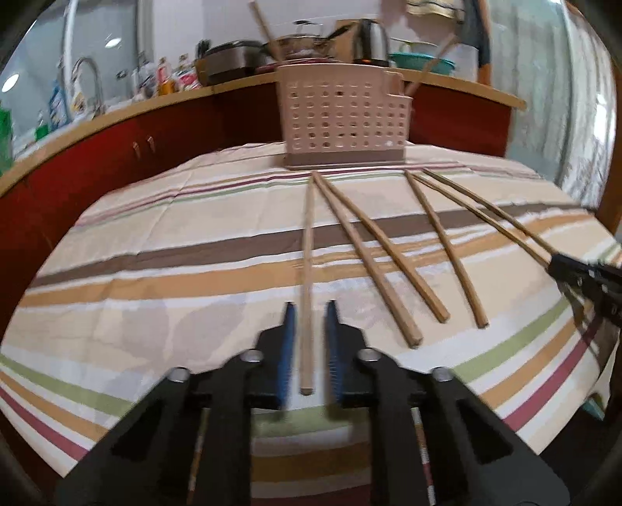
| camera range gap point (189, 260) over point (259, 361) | 10 cm. |
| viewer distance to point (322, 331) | 12 cm. |
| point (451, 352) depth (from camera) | 10 cm. |
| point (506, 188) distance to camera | 27 cm. |
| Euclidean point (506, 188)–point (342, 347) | 37 cm. |
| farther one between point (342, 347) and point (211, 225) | Point (211, 225). |
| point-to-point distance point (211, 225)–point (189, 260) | 5 cm. |
